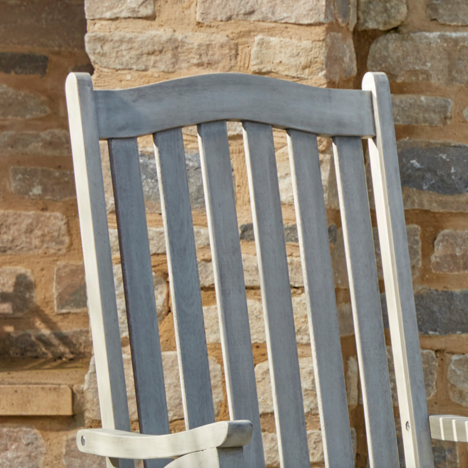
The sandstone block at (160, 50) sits 6.6 feet from the camera.
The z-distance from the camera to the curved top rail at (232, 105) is 5.2 feet.
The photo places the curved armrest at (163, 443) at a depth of 4.3 feet.
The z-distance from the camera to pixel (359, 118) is 5.5 feet.
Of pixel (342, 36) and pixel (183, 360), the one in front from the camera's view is pixel (183, 360).
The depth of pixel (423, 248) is 7.4 feet.
